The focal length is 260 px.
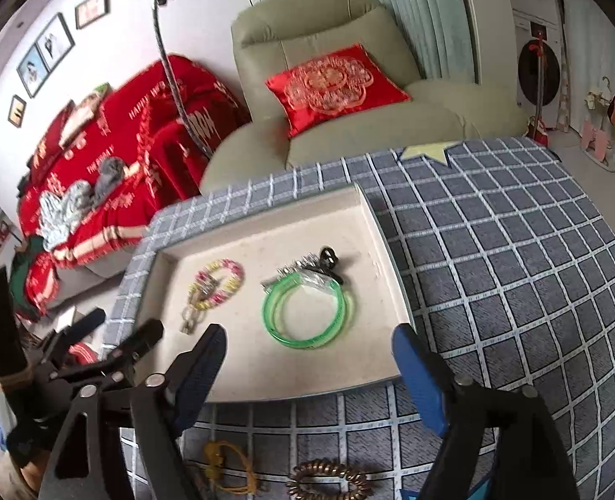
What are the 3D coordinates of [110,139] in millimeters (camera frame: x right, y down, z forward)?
(-1225, -706, 1145)

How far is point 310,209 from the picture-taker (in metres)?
0.302

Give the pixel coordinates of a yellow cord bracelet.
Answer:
(230,469)

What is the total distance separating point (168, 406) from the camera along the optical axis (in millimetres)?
62

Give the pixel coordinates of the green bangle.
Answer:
(309, 310)

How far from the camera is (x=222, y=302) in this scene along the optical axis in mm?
267

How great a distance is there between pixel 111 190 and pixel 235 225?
128.0 centimetres

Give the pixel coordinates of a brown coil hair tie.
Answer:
(330,486)

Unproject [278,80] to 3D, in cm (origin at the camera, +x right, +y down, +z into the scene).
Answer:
(-11.1, -65.8, 83.5)

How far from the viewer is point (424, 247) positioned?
0.788 feet

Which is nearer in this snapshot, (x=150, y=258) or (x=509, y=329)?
(x=509, y=329)

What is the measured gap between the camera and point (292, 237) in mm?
299

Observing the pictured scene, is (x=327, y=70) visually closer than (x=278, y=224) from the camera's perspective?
No

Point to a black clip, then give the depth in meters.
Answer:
[331,260], 0.242 meters

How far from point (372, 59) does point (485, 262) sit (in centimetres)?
101.7

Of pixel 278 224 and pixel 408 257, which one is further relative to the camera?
pixel 278 224

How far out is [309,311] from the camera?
0.758ft

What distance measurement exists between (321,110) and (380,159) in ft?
1.518

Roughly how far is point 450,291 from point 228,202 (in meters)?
0.348

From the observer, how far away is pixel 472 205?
25.4 cm

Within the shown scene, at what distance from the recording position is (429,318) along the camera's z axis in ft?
0.638
